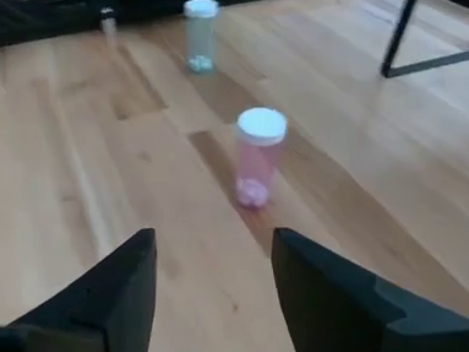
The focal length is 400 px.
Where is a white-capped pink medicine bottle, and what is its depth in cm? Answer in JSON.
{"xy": [261, 120], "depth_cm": 22.0}
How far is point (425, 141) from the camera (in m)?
0.301
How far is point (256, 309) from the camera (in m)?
0.205
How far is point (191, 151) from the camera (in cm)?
29.7
